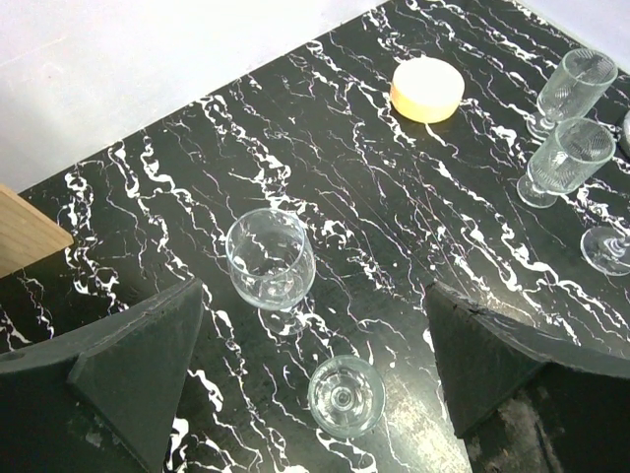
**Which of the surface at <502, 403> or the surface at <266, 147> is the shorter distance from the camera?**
the surface at <502, 403>

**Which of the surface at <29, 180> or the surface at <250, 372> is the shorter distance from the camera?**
the surface at <250, 372>

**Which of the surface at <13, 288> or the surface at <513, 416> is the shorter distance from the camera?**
the surface at <513, 416>

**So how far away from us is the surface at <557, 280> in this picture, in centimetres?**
49.0cm

